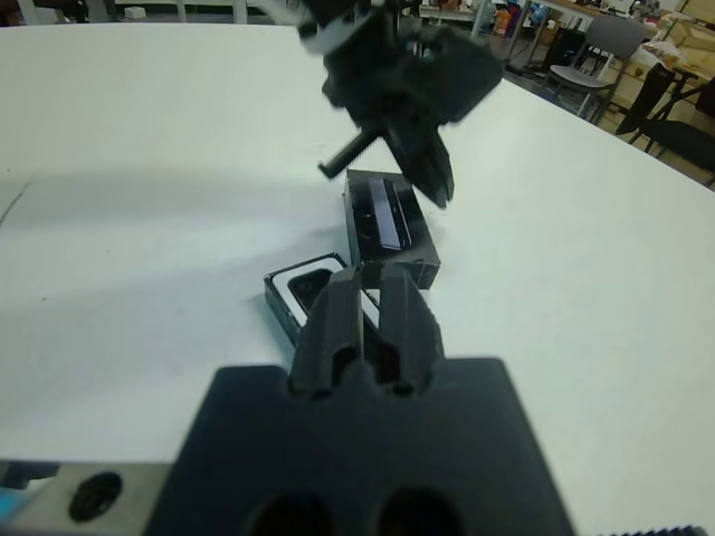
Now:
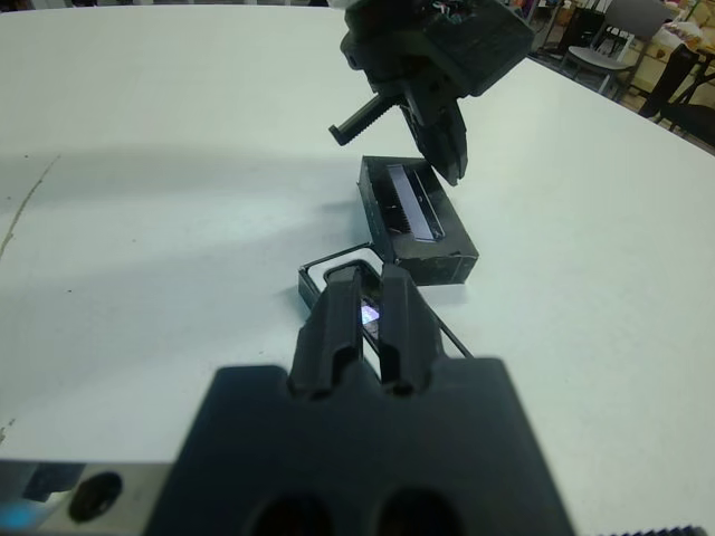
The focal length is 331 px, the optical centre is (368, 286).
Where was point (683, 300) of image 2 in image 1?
[638, 308]
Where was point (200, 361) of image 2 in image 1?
[164, 366]
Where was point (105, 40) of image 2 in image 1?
[90, 56]
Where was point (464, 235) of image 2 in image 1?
[425, 245]
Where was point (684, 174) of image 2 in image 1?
[647, 188]
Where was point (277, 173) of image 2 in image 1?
[252, 186]
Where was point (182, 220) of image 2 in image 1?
[155, 231]
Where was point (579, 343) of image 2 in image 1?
[534, 348]
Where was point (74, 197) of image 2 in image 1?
[50, 208]
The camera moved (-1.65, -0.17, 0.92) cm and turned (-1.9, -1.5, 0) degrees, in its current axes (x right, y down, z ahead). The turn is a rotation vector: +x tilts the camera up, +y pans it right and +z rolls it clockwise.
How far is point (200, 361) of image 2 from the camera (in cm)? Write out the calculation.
Match in image 1: (164, 366)
Lens distortion: small
Corrected for the turn = (164, 366) rotated by (1.9, 1.5, 0) degrees = (177, 353)
Parallax in x = 177 − 200 = -23 px
Pixels from centre = 177 − 368 = -191 px
Depth = (focal length × move right − pixels from centre × move ahead) ÷ parallax = (331 × (-1.65) − (-191) × 0.92) ÷ (-23) = (-546.15 − (-175.72)) ÷ (-23) = -370.43 ÷ (-23) = 16.1 cm
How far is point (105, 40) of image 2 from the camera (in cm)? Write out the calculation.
Match in image 1: (90, 56)
Lens distortion: too large to triangulate
Depth ≈ 39.8 cm
